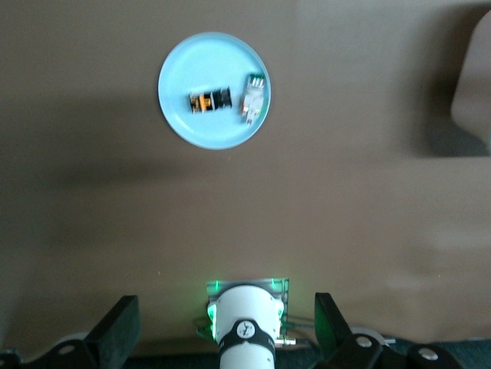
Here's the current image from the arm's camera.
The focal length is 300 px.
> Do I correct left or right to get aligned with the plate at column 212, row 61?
Left.
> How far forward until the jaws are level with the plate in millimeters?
340 mm.
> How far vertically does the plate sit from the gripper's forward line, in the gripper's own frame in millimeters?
239 mm up.
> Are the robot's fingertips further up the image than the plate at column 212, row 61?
No.
